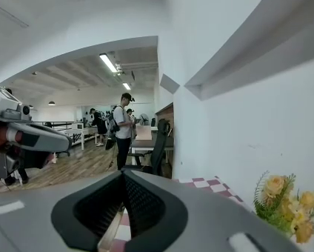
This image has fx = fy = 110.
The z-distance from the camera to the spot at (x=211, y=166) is 896 mm.
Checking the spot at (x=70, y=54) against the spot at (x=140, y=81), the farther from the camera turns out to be the spot at (x=140, y=81).
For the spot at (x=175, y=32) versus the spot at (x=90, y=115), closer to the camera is the spot at (x=175, y=32).
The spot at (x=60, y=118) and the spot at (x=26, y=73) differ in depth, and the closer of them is the spot at (x=26, y=73).
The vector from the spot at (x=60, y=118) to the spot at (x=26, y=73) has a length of 3511 mm.
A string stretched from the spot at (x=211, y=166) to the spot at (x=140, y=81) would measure 4724 mm.
